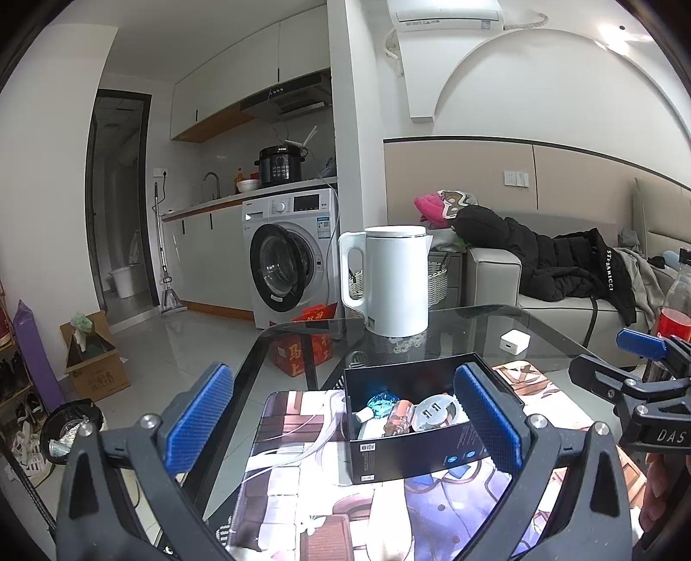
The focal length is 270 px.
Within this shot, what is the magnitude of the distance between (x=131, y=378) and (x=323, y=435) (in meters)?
1.390

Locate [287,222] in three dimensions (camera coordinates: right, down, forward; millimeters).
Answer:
(-295, -344, 1356)

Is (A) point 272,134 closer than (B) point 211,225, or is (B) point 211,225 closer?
(B) point 211,225

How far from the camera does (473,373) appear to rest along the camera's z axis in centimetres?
9.5

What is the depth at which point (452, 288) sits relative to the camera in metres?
1.306

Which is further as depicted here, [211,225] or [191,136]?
[191,136]

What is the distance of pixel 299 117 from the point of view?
1.780 meters

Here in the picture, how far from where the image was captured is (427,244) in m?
0.539

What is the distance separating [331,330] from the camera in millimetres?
604

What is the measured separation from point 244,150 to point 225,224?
2.867 ft

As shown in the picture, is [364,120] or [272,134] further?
[272,134]

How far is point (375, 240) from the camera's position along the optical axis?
51.5 centimetres

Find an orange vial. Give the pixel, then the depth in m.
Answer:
[399,417], 0.251 m

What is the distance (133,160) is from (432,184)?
3.236 meters

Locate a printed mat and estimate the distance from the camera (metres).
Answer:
(302, 496), 0.196 metres

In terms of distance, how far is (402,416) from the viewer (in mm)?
251

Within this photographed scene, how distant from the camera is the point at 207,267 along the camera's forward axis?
6.123 ft

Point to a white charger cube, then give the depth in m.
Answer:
(514, 342), 0.412 m

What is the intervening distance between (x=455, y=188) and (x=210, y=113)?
6.525 feet

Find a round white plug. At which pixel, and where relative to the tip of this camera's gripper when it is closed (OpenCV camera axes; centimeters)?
(432,414), offset (9.9, 10.8, 12.9)

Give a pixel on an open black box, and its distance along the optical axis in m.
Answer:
(410, 453), 0.206 m

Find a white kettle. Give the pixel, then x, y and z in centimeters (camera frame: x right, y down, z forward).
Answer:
[395,280], at (10.3, -1.3, 51.9)

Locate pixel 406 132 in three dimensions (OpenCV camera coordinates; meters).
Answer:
(0.423, -1.046, 1.547)
